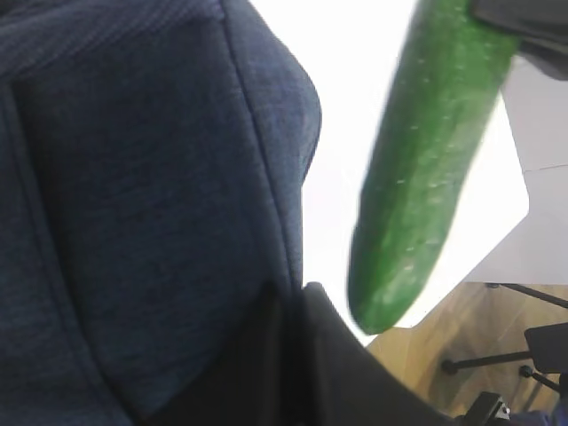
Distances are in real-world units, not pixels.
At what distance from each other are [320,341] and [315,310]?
13 mm

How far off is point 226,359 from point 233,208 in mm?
41

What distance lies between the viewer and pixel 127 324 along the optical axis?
0.370 ft

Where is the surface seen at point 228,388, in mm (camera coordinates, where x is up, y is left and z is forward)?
(-30, 9, 70)

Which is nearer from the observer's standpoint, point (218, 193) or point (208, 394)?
point (208, 394)

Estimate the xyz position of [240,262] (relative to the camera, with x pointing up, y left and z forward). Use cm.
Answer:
(-1.6, 1.1, 11.1)

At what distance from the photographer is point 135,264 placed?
11.1 cm

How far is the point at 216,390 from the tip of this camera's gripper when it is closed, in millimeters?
52

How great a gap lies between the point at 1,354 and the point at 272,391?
3.25 inches

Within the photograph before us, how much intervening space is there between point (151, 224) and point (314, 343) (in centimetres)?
5.1

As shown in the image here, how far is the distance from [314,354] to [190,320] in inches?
1.73

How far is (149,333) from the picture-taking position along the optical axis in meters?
0.113

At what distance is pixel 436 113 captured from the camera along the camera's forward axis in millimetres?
125

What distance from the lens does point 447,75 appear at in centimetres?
12.4

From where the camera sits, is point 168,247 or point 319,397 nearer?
point 319,397

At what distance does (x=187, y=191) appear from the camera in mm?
110

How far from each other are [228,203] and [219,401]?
5.3 cm

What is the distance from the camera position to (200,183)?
0.110m

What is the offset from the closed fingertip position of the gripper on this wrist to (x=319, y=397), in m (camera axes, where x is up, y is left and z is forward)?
(0.001, -0.003, -0.052)

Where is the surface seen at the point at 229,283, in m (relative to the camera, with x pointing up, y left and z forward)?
(-0.022, 0.014, 0.112)

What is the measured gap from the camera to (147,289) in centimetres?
11.2

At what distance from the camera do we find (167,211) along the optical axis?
0.361 feet

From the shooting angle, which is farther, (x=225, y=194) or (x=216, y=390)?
(x=225, y=194)
